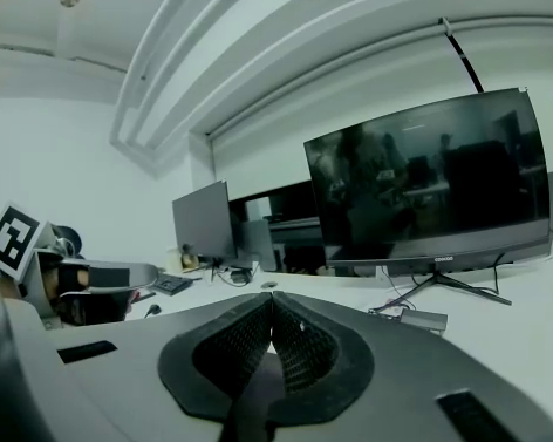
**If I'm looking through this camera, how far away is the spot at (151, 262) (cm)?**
Roughly 158cm.

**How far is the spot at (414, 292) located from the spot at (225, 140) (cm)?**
139cm

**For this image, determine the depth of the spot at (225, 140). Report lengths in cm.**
I'd say 123cm.

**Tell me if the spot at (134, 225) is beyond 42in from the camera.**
Yes.

